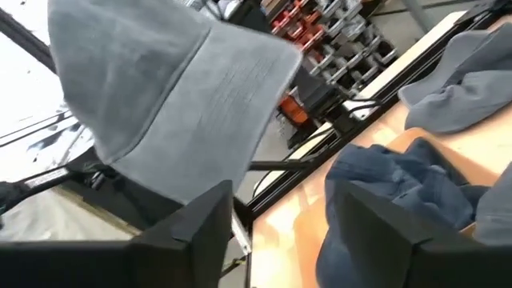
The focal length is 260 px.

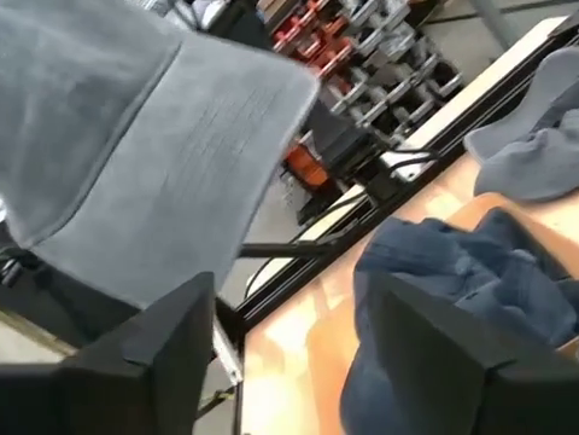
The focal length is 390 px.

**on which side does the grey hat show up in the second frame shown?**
Right.

